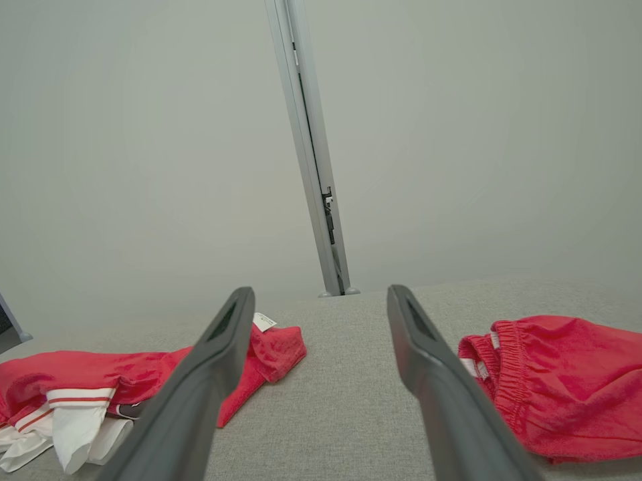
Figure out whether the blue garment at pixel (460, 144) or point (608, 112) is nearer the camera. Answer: Not in the image.
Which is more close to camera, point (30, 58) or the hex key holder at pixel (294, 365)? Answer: Not found.
How far from the camera would you say point (316, 46) is (cm)? Answer: 65.8
Is point (376, 256) in excess of 130 cm from the lens? Answer: No.
Which is nearer to us in this shot, the garment at pixel (55, 377) or point (459, 73)? Answer: garment at pixel (55, 377)
